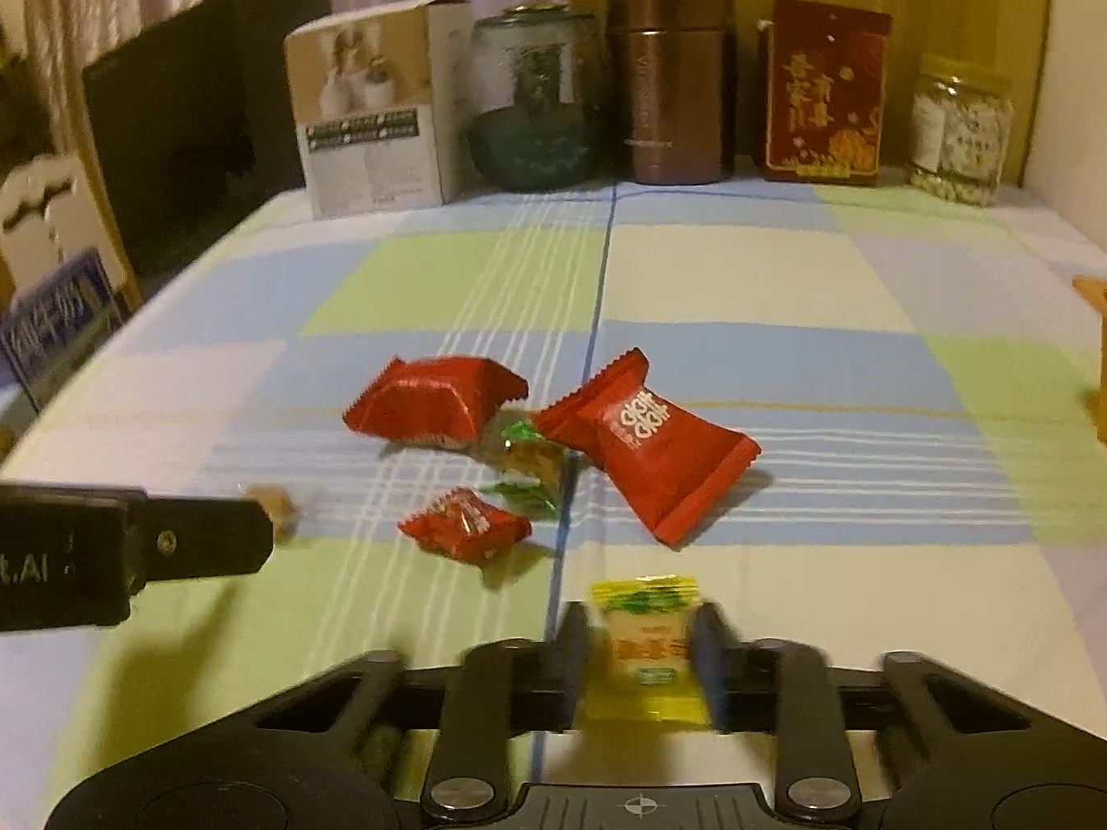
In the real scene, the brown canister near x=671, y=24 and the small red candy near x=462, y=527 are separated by 0.43m, point to point.
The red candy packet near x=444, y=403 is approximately 0.03m in width.
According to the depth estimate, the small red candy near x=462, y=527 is 0.19m from the camera.
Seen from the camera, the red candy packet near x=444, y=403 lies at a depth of 0.22m.
